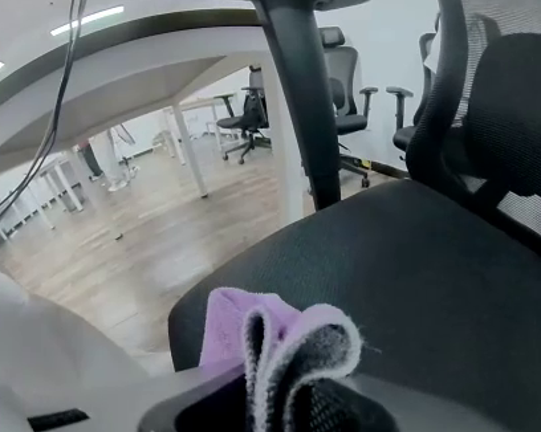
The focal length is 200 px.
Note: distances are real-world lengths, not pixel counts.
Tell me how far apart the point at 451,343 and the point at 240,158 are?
7.096 feet

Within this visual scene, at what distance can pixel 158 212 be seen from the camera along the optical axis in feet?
4.71

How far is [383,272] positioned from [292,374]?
12.2cm

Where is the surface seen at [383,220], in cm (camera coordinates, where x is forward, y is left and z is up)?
(21.0, -12.8, -0.1)

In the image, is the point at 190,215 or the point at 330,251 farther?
the point at 190,215

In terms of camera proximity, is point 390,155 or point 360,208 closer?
point 360,208

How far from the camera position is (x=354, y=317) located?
0.12 metres

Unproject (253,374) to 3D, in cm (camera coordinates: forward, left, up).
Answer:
(7.3, 0.8, -7.1)

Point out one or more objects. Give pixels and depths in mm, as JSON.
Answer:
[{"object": "purple cloth", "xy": [285, 355], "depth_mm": 73}]

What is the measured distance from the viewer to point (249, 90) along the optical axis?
6.484 feet

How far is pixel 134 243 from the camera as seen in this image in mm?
1137

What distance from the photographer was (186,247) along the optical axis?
3.315ft

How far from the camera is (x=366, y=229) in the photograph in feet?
0.65

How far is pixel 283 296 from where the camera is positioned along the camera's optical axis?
0.14m

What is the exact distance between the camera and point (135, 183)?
7.548ft

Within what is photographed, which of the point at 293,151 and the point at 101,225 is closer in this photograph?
the point at 293,151

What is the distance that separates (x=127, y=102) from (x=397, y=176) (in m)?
1.75

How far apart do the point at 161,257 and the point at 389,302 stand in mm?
1082
